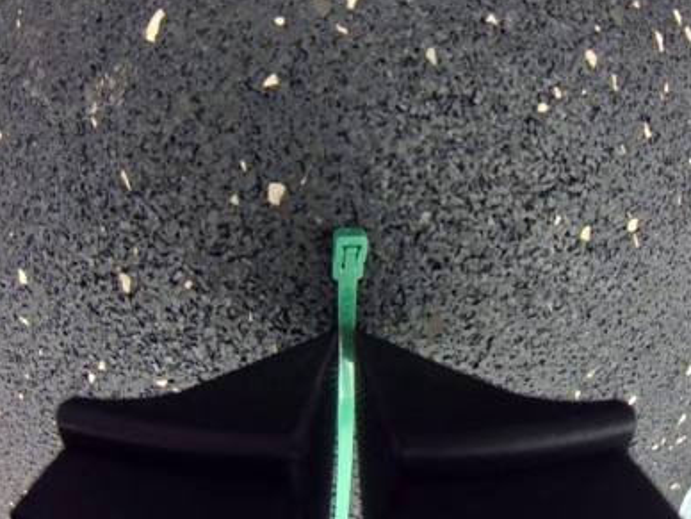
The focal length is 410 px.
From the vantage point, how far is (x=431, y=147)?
0.104 meters

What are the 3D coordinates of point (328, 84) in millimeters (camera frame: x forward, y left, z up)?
(98, 4, 45)

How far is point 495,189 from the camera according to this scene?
107 mm

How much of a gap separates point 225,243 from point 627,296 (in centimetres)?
13.5

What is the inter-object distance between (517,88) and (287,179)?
0.229 feet

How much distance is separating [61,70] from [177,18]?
1.62 inches

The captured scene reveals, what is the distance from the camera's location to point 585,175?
0.353ft

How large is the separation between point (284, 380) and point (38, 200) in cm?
10.2

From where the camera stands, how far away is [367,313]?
114mm

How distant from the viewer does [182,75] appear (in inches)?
3.74

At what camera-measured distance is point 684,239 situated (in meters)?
0.116

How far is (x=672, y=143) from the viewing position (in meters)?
0.106

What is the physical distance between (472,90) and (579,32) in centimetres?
4.5

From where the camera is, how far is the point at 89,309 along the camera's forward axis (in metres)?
0.110

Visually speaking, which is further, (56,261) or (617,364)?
(617,364)

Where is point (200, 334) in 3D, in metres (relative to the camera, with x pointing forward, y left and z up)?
(0.113, 0.043, -0.022)

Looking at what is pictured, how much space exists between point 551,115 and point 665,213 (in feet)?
0.203

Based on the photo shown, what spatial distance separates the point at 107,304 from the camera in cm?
11.0

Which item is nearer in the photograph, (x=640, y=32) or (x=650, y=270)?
(x=640, y=32)

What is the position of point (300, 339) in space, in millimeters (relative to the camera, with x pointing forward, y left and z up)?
(115, 13, -23)
